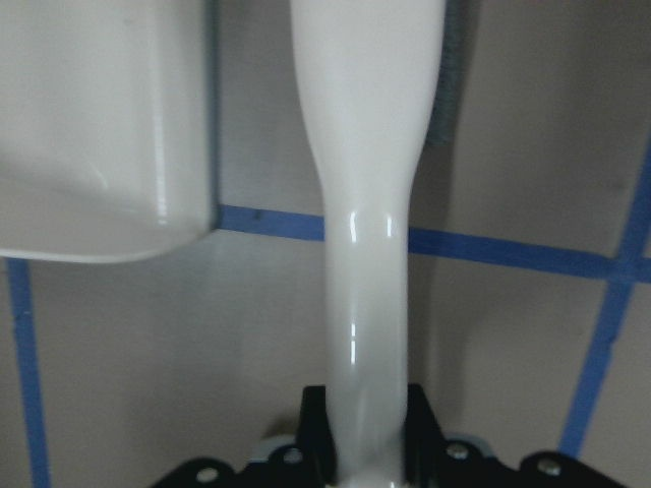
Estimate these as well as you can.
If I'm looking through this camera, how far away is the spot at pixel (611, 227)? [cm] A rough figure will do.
Around 17cm.
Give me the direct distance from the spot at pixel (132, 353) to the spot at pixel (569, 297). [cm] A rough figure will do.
Around 18cm.
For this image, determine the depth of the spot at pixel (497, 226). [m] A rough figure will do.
Around 0.17m.
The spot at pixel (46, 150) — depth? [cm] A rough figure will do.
Around 18cm.
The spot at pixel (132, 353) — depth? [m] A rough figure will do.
Around 0.20m.
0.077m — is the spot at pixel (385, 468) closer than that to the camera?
No.
